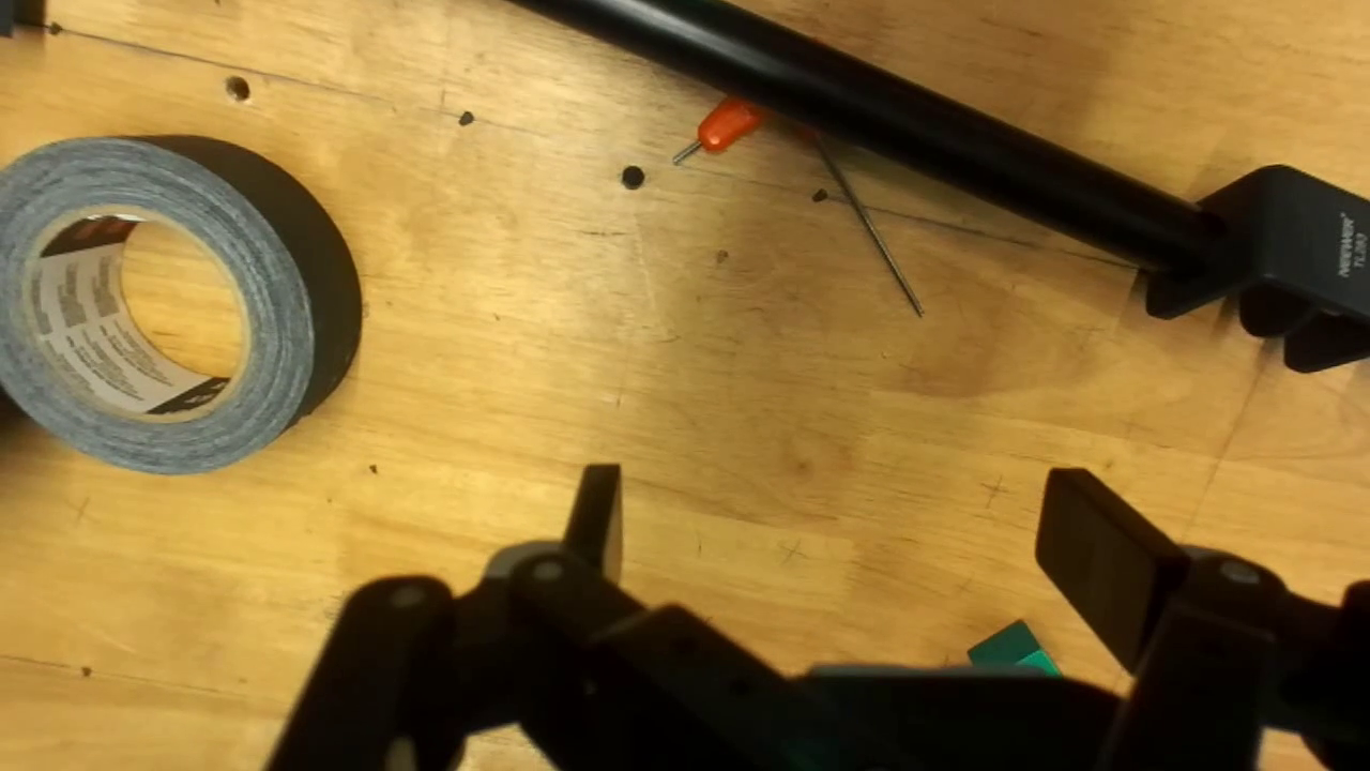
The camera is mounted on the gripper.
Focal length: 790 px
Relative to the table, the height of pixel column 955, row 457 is zero centimetres.
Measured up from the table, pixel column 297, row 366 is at five centimetres.
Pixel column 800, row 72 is four centimetres above the table.
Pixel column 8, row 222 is five centimetres above the table.
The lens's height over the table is thirty-three centimetres.
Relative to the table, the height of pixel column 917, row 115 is four centimetres.
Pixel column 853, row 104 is four centimetres above the table.
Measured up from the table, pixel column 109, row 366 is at three centimetres.
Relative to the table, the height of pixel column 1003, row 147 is four centimetres.
